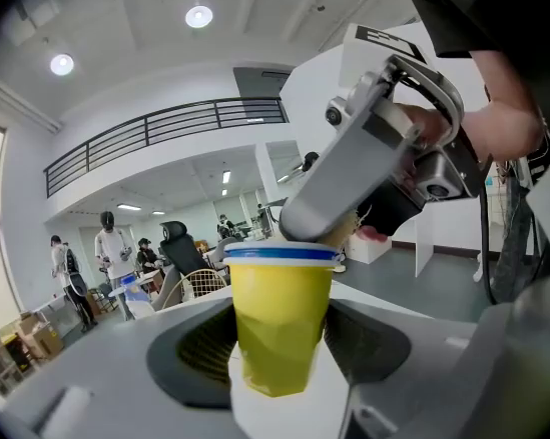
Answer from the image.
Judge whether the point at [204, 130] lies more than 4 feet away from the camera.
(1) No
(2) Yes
2
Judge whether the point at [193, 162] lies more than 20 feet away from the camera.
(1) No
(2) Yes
1
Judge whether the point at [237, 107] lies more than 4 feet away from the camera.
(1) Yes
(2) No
1
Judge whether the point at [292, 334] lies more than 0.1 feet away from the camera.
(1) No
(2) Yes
2
